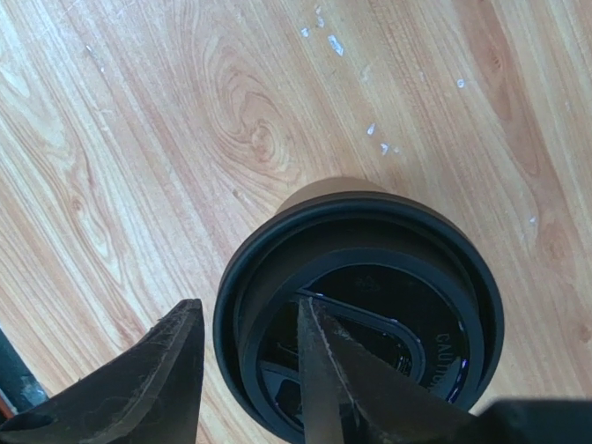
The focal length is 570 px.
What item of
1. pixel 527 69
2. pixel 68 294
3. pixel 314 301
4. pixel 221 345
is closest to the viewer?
pixel 314 301

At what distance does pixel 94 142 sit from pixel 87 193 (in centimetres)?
2.5

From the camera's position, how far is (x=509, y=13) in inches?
9.32

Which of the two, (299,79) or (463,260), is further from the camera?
(299,79)

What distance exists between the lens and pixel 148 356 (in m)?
0.099

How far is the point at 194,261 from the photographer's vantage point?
0.269 meters

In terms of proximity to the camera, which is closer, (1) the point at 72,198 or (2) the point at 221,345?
(2) the point at 221,345

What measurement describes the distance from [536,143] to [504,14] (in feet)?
0.180

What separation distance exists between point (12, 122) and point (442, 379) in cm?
21.2

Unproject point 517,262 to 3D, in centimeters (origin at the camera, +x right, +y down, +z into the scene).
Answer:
(10.0, 1.9, 26.7)

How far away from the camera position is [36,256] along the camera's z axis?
0.270 meters

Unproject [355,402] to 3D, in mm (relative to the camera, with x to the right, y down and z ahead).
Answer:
(8, 26, 80)

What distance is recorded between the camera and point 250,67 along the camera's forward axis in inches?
9.59

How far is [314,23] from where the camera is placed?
0.238 metres

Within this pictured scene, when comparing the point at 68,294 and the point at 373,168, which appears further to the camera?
the point at 68,294

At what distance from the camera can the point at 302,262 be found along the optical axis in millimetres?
156

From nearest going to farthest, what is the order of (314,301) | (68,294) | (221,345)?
(314,301) < (221,345) < (68,294)

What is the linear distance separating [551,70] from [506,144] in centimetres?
3.3

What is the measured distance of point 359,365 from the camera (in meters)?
0.098

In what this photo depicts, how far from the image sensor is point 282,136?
25.2cm

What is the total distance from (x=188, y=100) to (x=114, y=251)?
81mm

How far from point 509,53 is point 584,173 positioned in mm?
62

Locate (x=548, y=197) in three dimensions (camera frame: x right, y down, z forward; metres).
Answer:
(0.110, -0.010, 0.258)
